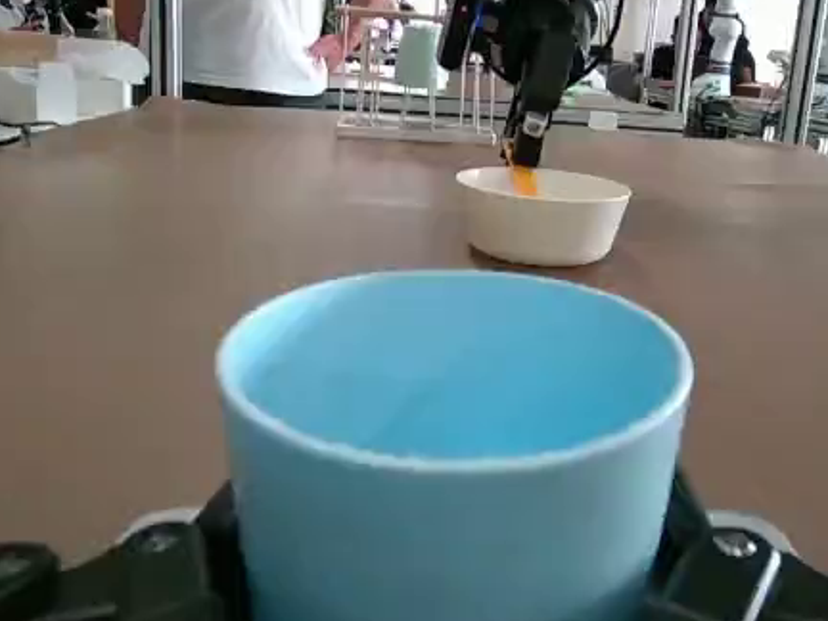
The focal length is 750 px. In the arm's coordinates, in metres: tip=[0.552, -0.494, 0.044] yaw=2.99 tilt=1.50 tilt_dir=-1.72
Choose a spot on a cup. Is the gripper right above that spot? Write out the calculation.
Cup: pixel (457, 478)
Spot straight below the gripper: (469, 455)
Gap right in the image ≈ 0.001 m
Gap up in the image ≈ -0.068 m
Image right, in the arm's axes = (cos(yaw), sin(yaw)) = (cos(2.99), sin(2.99)) = (-0.989, 0.151)
Image up, in the arm's axes = (-sin(yaw), cos(yaw)) = (-0.151, -0.989)
Move = gap right · image right + gap up · image up = 0.001 · (-0.989, 0.151) + (-0.068) · (-0.151, -0.989) = (0.009, 0.067) m
New position = tip + move = (0.552, -0.494) + (0.009, 0.067) = (0.561, -0.427) m
Distance to move = √(0.009² + 0.067²) = 0.068 m
Lined up (within 0.02 m)? 0.068 ≥ 0.02, so no
